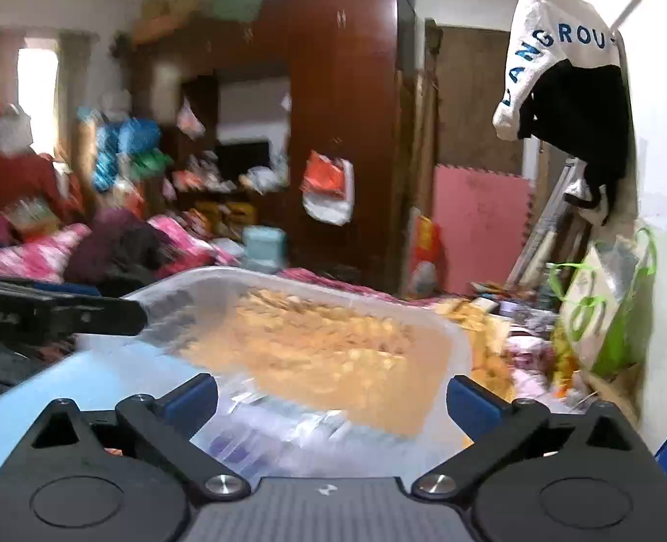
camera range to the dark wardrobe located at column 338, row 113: 2.29 m
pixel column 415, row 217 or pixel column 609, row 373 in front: pixel column 609, row 373
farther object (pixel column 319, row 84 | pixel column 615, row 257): pixel column 319, row 84
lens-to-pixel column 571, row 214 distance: 1.35 m
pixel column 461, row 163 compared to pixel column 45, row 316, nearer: pixel column 45, row 316
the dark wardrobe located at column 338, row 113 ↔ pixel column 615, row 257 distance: 1.98 m
